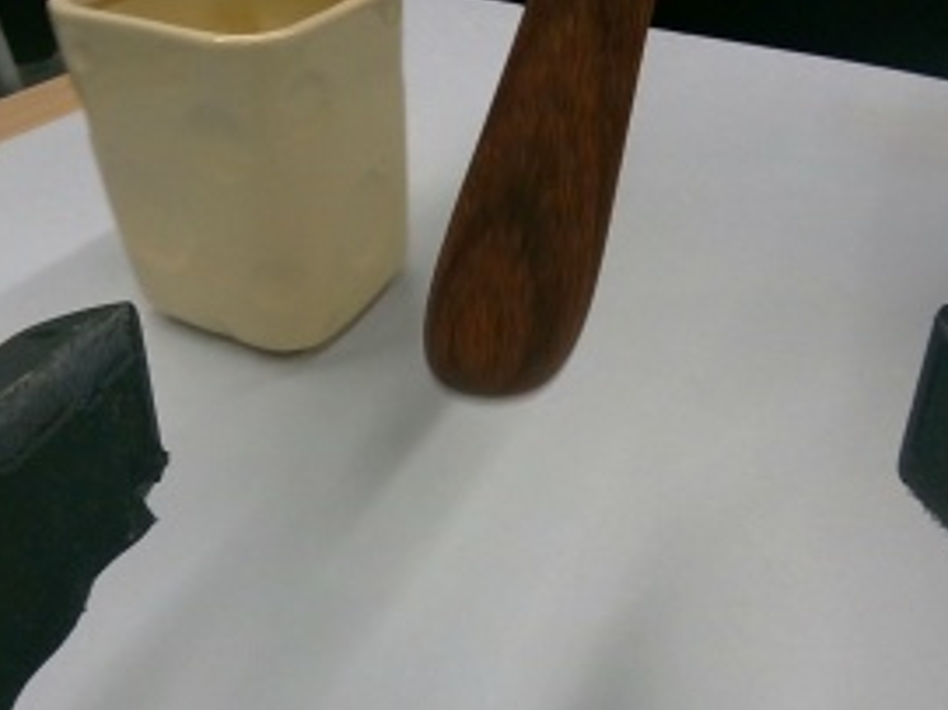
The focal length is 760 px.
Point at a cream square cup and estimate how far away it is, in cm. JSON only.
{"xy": [232, 43], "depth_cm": 19.1}
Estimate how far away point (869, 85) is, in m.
0.481
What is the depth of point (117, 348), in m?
0.083
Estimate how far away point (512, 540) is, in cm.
20.8
